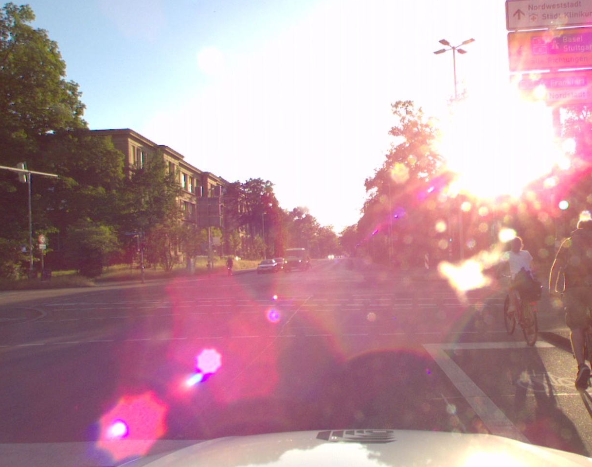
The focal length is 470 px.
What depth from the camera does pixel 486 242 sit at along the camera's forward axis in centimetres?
4085

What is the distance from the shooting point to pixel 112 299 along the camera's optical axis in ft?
68.4

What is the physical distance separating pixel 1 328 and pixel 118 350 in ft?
21.3

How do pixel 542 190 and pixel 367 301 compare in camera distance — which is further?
pixel 542 190

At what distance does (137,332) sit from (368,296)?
8.56 meters

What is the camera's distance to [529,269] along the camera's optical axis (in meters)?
7.37

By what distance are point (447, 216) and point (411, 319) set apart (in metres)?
33.1

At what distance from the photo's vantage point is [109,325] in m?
11.9

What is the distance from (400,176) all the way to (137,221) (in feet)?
92.5

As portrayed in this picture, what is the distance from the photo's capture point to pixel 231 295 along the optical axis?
19.2 m

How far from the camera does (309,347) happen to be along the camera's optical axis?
25.2 feet

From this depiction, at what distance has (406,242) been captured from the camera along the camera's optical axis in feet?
157

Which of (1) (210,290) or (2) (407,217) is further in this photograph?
(2) (407,217)

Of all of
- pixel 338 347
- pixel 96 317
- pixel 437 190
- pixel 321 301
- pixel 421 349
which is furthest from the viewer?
pixel 437 190

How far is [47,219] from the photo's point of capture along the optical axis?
156 ft

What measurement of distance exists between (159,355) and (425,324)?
5.25m

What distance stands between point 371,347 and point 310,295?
1006 centimetres

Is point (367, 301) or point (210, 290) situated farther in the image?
point (210, 290)

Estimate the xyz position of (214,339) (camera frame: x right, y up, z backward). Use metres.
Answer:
(-1.49, -1.98, -9.03)

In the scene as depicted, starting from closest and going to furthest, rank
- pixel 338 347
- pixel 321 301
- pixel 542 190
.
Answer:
1. pixel 338 347
2. pixel 321 301
3. pixel 542 190

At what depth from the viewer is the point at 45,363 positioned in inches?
302

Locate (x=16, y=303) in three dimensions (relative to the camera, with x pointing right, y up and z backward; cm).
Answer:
(-1150, -293, -2111)

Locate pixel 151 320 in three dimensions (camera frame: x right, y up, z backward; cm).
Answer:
(-365, -222, -1256)
